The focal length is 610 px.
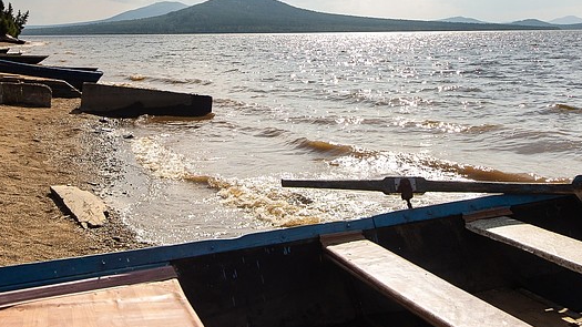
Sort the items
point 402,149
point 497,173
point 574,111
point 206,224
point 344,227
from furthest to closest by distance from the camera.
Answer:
point 574,111 > point 402,149 > point 497,173 > point 206,224 > point 344,227

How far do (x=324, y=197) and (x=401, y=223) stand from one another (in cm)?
502

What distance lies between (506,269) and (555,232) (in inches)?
29.8

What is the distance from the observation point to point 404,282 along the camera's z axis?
423cm

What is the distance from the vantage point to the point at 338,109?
2281 cm

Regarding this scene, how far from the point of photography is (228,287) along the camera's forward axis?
4.56 metres

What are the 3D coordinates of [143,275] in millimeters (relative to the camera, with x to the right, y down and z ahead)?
(-977, 729, 3984)

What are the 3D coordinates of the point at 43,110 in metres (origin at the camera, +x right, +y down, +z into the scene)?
(-7.26, -1.54, 17.10)

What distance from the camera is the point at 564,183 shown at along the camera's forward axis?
6281 mm

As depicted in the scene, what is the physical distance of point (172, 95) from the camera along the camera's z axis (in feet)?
61.7

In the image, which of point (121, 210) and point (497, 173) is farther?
point (497, 173)

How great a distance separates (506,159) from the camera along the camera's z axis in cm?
1459

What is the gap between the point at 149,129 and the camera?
1670 centimetres

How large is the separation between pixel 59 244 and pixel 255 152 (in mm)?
7709

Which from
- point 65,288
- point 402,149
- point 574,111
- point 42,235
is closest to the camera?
point 65,288

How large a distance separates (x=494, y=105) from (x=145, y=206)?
17328 millimetres

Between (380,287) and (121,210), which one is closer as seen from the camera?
(380,287)

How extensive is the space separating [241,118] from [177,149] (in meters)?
5.91

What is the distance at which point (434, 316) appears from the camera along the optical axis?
3824mm

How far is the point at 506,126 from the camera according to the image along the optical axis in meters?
18.5

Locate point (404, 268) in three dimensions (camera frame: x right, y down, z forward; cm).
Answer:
(75, 72, 446)

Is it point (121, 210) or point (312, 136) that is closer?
point (121, 210)

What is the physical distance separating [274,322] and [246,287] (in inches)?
14.3
